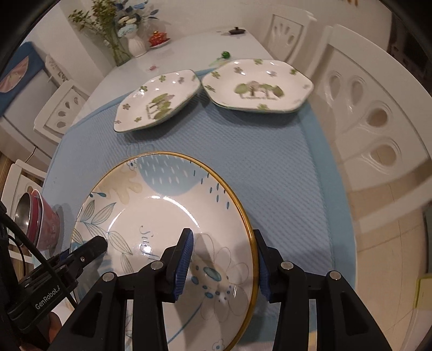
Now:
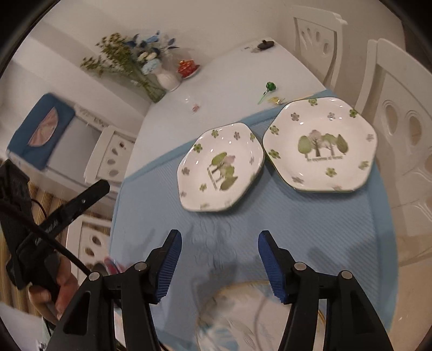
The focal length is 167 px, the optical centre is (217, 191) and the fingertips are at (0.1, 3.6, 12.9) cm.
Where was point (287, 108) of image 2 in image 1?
[232, 63]
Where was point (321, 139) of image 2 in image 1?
[259, 86]
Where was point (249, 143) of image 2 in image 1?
[190, 82]
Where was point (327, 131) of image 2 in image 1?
[265, 82]
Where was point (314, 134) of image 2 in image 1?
[252, 83]
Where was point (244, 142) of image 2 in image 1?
[186, 84]
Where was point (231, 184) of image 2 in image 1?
[164, 114]
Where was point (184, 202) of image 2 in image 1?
[116, 127]
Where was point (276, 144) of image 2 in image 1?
[214, 84]
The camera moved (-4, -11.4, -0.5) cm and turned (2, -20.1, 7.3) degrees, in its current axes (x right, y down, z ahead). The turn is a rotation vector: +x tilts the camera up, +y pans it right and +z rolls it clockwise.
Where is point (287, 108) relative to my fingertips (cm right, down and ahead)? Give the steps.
Match in image 1: (232, 63)
Lens distortion: too large to triangulate
Estimated depth ~ 26.4 cm
Right of the camera ~ 13.1 cm
Down from the camera ~ -15.6 cm
From the fingertips = (right, down, depth) - fingertips = (13.1, -15.6, 26.4) - (0.1, 3.6, 12.9) = (13.0, -19.2, 13.5) cm
Between the fingers? no
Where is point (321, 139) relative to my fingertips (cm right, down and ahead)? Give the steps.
Match in image 1: (259, 86)
Lens distortion: too large to triangulate
Estimated depth ~ 23.5 cm
Right of the camera ~ 17.9 cm
Down from the camera ~ -8.9 cm
From the fingertips = (right, down, depth) - fingertips = (17.9, -8.9, 23.5) - (0.1, 3.6, 12.9) = (17.8, -12.5, 10.6) cm
Between the fingers? no
